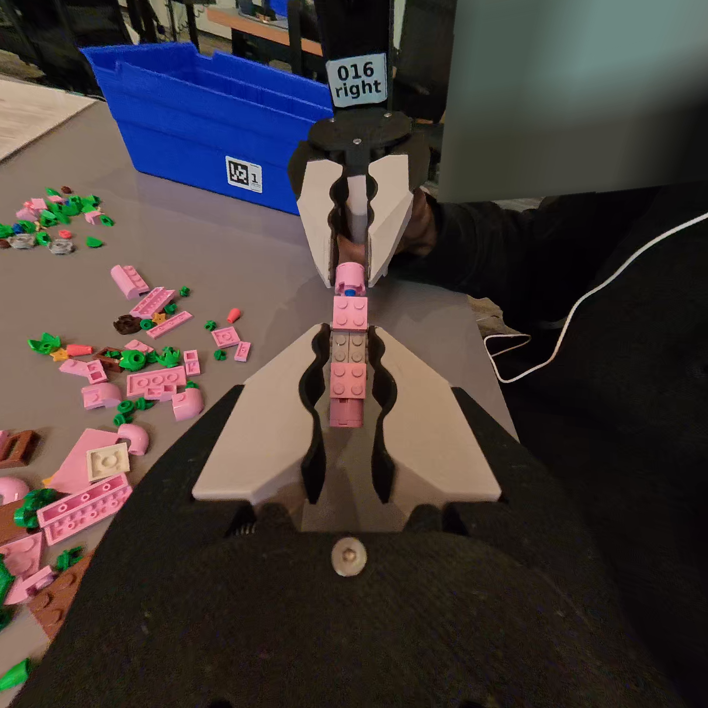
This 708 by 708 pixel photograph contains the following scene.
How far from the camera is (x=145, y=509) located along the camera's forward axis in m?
0.061

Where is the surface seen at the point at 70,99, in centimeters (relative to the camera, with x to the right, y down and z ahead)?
(-42.4, -38.0, 44.3)

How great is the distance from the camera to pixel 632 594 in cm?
15.2

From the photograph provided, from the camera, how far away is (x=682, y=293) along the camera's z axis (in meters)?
0.173

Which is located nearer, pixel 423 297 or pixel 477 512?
pixel 477 512

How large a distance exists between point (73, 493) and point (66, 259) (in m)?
0.201

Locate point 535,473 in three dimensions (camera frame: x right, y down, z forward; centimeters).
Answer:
(4.2, 2.7, 6.8)

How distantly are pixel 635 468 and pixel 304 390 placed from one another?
0.209m

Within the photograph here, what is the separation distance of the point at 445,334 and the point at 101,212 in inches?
13.89

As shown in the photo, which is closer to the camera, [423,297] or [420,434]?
[420,434]

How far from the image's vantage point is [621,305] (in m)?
0.198

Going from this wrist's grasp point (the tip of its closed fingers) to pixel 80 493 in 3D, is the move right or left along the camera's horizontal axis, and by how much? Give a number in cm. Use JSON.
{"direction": "left", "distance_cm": 12.7}

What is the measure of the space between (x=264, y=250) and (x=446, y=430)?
29.2 centimetres

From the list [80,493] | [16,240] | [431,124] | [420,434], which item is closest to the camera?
[420,434]

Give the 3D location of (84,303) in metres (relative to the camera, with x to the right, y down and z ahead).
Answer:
(-0.198, -0.037, 0.218)

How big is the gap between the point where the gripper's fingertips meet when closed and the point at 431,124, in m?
2.200

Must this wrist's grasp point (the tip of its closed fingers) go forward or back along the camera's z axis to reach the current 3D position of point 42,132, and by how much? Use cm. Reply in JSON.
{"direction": "forward", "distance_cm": 20.9}

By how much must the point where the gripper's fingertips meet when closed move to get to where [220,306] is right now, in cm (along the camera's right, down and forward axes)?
(-11.1, -2.5, 9.4)

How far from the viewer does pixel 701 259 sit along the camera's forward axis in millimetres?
169

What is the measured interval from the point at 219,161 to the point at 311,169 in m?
0.211

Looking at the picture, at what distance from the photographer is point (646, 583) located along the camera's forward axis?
0.493ft

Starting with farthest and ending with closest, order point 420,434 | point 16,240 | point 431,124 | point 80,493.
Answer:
point 431,124, point 16,240, point 80,493, point 420,434

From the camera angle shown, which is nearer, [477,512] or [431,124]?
[477,512]

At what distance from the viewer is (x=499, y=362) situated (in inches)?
11.57

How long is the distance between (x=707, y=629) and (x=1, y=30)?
104.20 inches

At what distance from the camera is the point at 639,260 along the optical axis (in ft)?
0.643

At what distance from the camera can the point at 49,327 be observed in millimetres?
200
